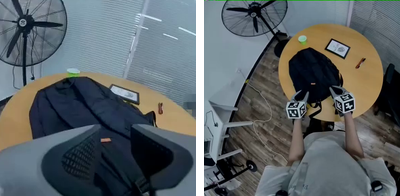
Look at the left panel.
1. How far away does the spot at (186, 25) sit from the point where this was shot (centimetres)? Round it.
It's about 56 cm away.
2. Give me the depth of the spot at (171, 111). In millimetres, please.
It's about 544 mm away.
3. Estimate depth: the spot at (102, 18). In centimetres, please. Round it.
Approximately 78 cm.
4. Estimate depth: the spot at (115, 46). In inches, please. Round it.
About 34 in.
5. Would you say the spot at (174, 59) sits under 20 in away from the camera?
Nope.
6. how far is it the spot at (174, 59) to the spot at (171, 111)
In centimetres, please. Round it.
I'd say 55 cm.
